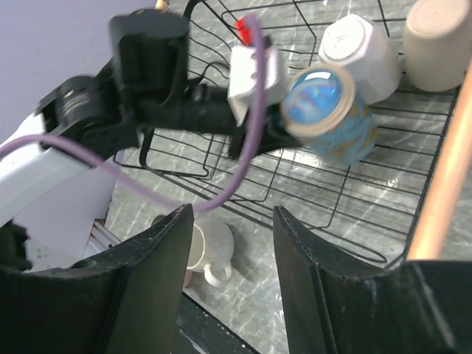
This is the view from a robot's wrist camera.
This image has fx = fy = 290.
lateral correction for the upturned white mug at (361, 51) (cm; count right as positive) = 13.5
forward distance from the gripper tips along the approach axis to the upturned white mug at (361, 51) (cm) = 22.6
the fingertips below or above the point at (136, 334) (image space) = above
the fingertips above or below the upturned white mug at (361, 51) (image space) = below
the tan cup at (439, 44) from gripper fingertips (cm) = 28.6
